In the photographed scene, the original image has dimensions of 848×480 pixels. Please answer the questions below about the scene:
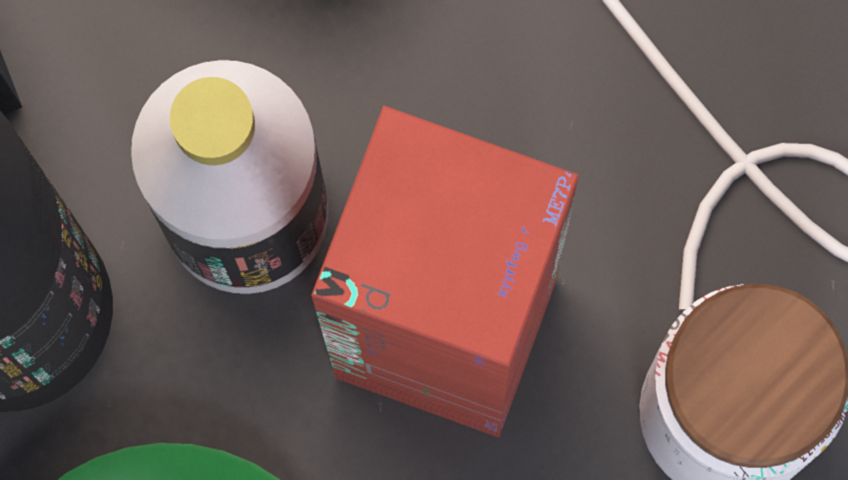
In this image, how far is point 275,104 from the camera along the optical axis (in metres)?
1.043

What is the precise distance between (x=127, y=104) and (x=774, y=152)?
10.80 inches

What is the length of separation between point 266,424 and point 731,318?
21.8cm

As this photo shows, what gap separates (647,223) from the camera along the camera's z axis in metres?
1.173

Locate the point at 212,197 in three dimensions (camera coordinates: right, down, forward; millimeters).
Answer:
(-78, -16, 1033)

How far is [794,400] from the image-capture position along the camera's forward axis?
40.93 inches

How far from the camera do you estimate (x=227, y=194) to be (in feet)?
3.387

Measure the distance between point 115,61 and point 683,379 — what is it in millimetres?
300

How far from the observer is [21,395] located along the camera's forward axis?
1.123 m

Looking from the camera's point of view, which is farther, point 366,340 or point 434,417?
point 434,417

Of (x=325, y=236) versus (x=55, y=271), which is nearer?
(x=55, y=271)

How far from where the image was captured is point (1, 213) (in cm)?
92.6

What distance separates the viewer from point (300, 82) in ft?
3.890

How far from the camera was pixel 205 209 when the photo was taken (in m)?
1.039

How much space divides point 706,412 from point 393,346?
12.3 centimetres

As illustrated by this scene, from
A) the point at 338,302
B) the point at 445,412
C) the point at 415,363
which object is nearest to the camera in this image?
the point at 338,302

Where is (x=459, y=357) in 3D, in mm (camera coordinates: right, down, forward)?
(12, 41, 975)
